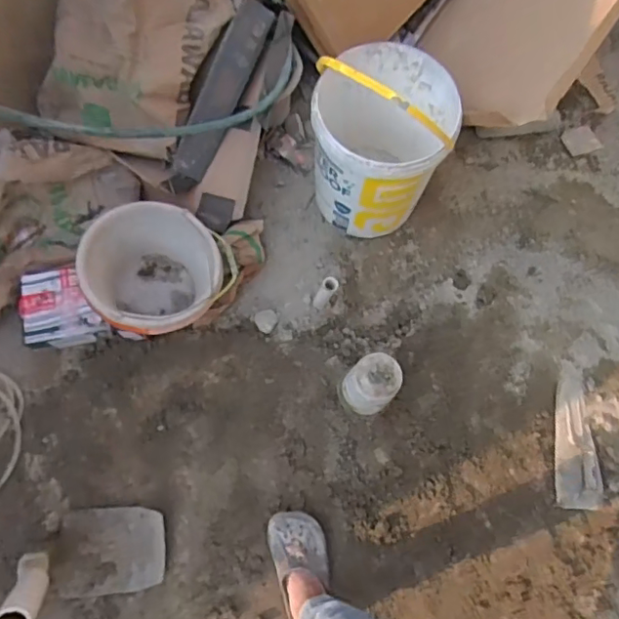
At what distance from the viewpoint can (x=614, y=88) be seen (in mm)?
1594

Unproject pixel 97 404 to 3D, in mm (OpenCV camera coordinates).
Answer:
(-479, 215, 1274)

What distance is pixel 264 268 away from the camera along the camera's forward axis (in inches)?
55.23

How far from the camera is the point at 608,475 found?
1.254 meters

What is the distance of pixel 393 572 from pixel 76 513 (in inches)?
27.16

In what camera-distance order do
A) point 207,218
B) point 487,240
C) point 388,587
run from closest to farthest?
point 388,587, point 207,218, point 487,240

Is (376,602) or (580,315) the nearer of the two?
(376,602)

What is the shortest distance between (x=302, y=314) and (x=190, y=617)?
26.96 inches

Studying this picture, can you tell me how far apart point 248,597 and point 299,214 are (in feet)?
2.902

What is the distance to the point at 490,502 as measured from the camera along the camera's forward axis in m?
1.238

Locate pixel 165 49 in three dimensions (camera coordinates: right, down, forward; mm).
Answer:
(-299, -540, 1179)

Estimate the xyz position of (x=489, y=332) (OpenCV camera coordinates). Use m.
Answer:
(0.435, 0.055, 1.360)

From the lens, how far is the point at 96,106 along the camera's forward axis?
1.233m

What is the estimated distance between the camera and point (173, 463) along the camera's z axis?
4.095ft

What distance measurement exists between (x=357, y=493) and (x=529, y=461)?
1.304ft

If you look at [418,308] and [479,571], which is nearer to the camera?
[479,571]

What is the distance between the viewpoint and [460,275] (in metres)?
1.400

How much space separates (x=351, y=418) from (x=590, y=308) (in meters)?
0.652

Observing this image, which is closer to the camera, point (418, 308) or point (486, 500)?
point (486, 500)

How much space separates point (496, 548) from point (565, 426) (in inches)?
12.60

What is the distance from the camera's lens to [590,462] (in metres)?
1.221

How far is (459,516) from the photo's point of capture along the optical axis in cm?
122.6

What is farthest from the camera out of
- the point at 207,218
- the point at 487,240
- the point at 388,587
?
the point at 487,240
